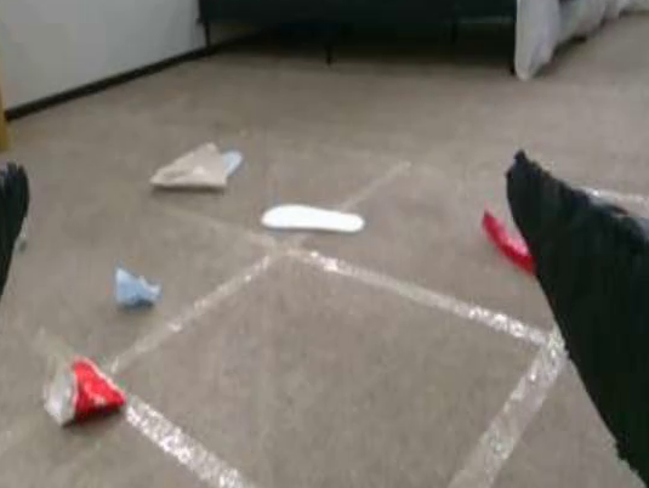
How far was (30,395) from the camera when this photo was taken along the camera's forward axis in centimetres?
100.6

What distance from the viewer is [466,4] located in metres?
2.75

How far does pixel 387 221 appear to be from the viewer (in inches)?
59.89

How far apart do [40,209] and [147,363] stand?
88.9 centimetres

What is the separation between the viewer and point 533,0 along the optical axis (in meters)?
2.50

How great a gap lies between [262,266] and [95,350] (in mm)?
408

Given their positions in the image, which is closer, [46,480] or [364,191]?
[46,480]

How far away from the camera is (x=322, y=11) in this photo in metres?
3.18

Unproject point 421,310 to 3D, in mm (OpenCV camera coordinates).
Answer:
(178, 92, 1186)

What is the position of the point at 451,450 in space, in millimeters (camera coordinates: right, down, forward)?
(173, 216, 890)

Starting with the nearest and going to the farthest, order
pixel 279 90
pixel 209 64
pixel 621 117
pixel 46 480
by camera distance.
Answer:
pixel 46 480 < pixel 621 117 < pixel 279 90 < pixel 209 64

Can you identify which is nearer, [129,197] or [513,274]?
[513,274]

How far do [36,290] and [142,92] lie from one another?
5.990 ft

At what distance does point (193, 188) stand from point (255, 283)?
59.2cm

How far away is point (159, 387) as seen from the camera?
1.02 meters

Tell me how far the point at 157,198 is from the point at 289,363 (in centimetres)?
85.2

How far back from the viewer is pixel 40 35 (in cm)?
278.4

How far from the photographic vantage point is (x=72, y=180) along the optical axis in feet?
6.38

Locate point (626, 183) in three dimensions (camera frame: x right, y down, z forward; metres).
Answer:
(0.741, -0.119, 1.618)

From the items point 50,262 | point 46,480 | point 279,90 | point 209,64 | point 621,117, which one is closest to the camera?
point 46,480

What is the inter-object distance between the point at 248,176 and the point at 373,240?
1.843 ft

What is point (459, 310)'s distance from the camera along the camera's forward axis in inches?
46.49

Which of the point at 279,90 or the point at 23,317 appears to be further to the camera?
the point at 279,90
